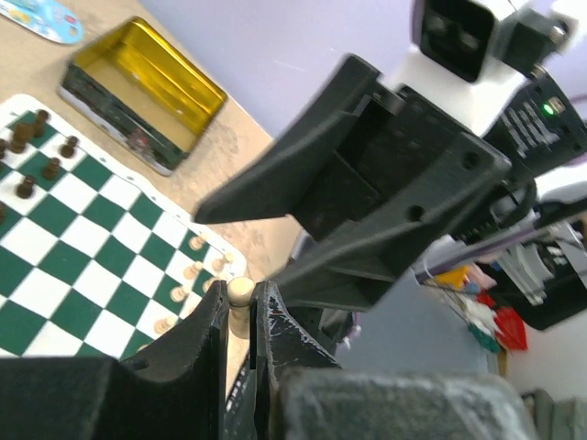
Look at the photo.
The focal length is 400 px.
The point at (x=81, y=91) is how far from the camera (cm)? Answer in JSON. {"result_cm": 44.2}
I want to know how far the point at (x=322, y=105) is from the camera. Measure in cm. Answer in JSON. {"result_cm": 20.9}
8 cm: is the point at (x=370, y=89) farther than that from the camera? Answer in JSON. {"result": true}
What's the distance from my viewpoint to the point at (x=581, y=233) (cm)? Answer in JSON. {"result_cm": 73.2}
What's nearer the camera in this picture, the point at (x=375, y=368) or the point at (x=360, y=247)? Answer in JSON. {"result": "point at (x=360, y=247)"}
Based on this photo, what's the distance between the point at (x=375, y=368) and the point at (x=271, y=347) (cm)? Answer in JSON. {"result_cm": 58.0}
